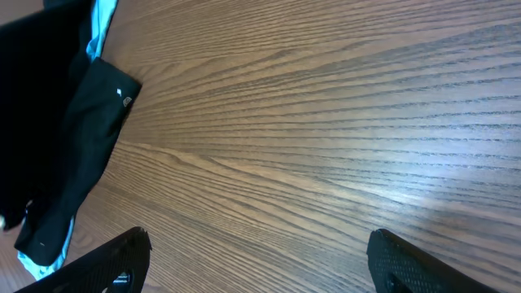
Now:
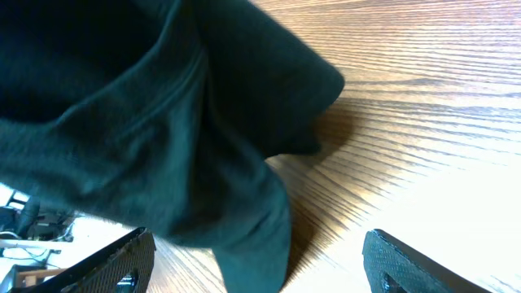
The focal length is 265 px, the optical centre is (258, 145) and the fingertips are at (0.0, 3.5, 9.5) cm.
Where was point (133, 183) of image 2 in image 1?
out of view
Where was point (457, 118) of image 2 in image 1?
[314, 78]
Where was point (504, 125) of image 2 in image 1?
[347, 75]
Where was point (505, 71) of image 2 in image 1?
[336, 28]
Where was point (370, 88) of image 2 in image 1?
[243, 71]
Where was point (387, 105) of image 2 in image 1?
[260, 83]
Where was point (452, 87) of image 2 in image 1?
[304, 52]
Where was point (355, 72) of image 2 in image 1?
[227, 60]
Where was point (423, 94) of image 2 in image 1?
[285, 65]
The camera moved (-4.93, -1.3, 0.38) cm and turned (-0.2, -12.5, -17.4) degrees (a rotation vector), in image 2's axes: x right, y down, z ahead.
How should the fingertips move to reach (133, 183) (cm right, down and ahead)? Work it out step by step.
In image 1: out of view, so can't triangulate
Estimated depth ≈ 15.7 cm
Right of the camera = (x - centre x) * depth / focal length = (133 - 258) * 15.7 / 265 = -7.4 cm
Down from the camera = (y - centre y) * depth / focal length = (183 - 145) * 15.7 / 265 = 2.3 cm
From the fingertips = (right, down, depth) - fingertips = (-7.4, 2.3, 15.7) - (0.0, 3.5, 9.5) = (-7.4, -1.2, 6.2) cm
Between the fingers? no
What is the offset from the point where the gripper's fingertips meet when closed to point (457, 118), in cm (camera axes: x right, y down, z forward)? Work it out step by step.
In image 1: (314, 78)
Lens distortion: small
Corrected for the turn = (314, 78) rotated by (0.2, 12.5, 17.4) degrees = (397, 102)
Shift in x = 397 - 457 = -60 px
Pixels from centre = 397 - 258 = 139 px
Depth = (focal length * move right - pixels from centre * move ahead) / shift = (265 * (-4.93) - 139 * 0.38) / (-60) = (-1306.45 - 52.82) / (-60) = -1359.27 / (-60) = 22.7 cm
Right of the camera ≈ 17.3 cm
Down from the camera ≈ -2.3 cm
From the fingertips = (right, down, depth) - fingertips = (17.3, -2.3, 22.7) - (0.0, 3.5, 9.5) = (17.3, -5.8, 13.2) cm
Between the fingers? no
